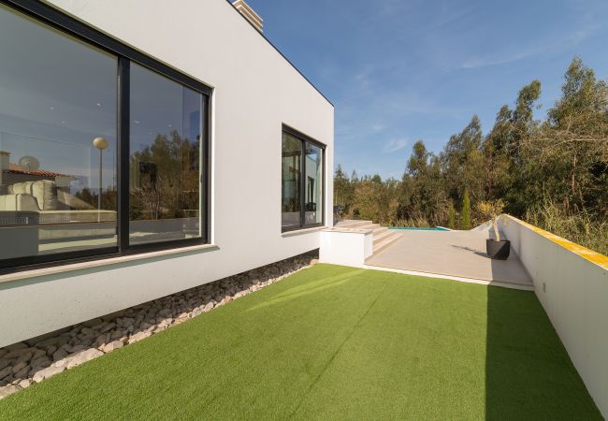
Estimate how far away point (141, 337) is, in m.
2.715
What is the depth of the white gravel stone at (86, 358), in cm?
230.5
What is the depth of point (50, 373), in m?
2.088
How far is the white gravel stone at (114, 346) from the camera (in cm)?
250.7
